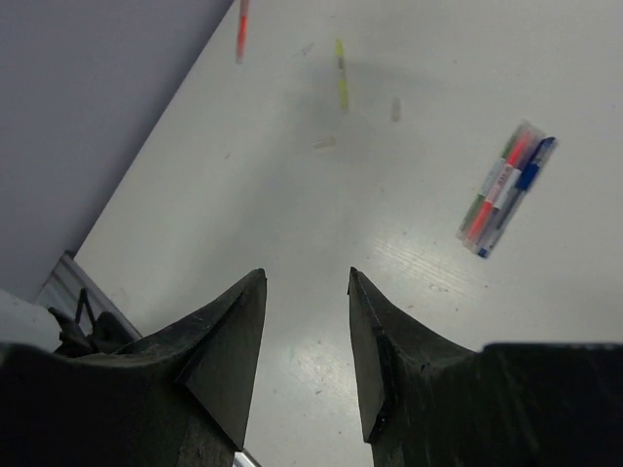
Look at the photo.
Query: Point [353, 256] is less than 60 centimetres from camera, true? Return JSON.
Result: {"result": true}
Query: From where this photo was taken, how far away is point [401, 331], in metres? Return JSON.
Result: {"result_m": 0.085}
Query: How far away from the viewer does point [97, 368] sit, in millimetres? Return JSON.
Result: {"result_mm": 42}
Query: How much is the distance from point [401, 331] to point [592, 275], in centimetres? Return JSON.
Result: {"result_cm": 36.5}
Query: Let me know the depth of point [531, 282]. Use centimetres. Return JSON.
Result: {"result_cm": 38.0}
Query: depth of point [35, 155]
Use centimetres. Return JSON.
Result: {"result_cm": 63.3}
